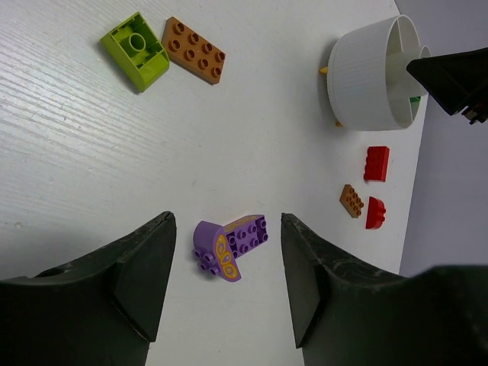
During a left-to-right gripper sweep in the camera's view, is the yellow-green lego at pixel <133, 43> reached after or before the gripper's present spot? Before.
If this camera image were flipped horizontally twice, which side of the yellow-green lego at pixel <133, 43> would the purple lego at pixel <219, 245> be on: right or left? Right.
